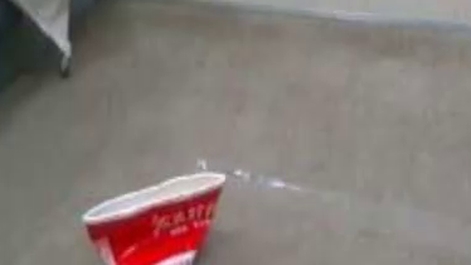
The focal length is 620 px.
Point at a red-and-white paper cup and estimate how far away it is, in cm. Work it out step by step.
Location: (146, 234)
Opposite edges: (100, 257), (214, 218)
Apparent size = √((214 - 100)² + (257 - 218)²) = 120 px
Actual size ≈ 13.2 cm
Depth = focal length × actual size / apparent size = 620 × 13.2 / 120 = 68.2 cm
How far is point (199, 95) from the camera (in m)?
0.986
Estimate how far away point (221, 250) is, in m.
0.721
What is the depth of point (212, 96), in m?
0.982
